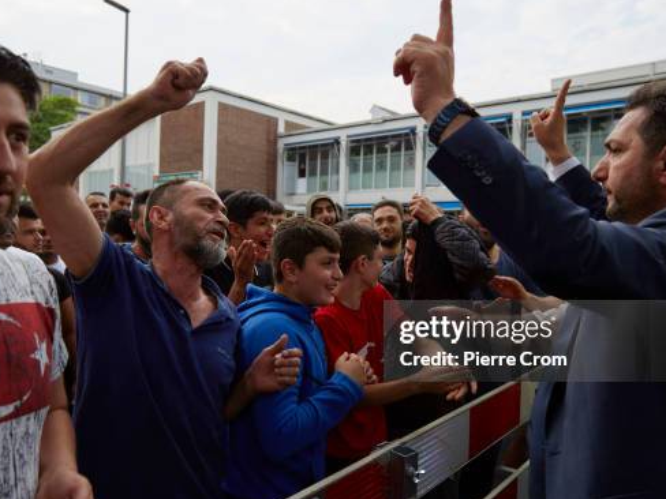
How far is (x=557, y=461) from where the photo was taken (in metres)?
1.56

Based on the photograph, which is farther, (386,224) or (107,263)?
(386,224)

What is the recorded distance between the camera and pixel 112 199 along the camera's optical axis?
7144 millimetres

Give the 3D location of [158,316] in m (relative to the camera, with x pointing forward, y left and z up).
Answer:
(1.82, 0.63, -0.25)

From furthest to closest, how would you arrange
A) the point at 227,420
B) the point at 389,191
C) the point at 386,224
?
the point at 389,191 > the point at 386,224 > the point at 227,420

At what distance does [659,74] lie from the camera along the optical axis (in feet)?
74.2

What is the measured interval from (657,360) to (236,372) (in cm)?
147

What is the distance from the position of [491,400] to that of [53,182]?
2.65 meters

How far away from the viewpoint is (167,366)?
178 centimetres

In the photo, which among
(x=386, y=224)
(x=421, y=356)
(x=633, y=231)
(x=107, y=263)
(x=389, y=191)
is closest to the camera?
(x=633, y=231)

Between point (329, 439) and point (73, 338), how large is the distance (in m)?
1.64

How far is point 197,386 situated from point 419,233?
1998 mm

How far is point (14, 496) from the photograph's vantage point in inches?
44.5

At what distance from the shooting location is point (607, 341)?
1.36 meters

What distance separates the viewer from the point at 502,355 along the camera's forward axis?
10.1ft

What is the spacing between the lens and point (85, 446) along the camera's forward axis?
68.5 inches

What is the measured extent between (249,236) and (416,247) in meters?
1.30

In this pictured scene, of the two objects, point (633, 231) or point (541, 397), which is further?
point (541, 397)

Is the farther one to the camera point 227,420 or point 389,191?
point 389,191

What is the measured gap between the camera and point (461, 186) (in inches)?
44.4

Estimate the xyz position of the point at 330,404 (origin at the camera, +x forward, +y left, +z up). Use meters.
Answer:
(2.03, 0.01, -0.62)

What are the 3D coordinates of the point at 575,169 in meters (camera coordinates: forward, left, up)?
(2.42, -1.12, 0.37)

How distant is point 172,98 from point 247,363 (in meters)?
1.10
